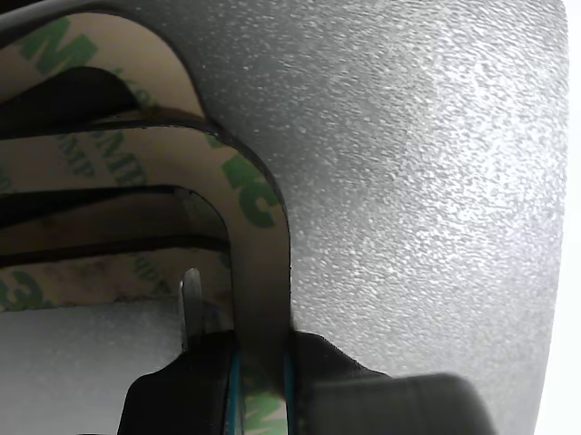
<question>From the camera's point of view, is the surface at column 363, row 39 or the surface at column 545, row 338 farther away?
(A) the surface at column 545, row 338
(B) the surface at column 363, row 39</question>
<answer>A</answer>
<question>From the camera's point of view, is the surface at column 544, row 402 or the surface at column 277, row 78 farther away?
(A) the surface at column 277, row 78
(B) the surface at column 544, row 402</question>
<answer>B</answer>
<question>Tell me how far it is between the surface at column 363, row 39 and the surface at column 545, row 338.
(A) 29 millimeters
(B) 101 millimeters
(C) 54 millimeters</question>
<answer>B</answer>
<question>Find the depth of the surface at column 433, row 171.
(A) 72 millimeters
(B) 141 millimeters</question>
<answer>B</answer>
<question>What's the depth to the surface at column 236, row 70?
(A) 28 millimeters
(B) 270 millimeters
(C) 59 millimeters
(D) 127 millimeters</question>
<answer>D</answer>
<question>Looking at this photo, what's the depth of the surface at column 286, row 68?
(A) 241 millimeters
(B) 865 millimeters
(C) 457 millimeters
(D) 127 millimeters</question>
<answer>D</answer>
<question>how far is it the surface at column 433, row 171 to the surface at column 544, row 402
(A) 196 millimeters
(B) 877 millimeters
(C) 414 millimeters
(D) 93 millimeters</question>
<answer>D</answer>
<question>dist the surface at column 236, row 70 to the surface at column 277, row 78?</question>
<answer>9 millimeters.</answer>
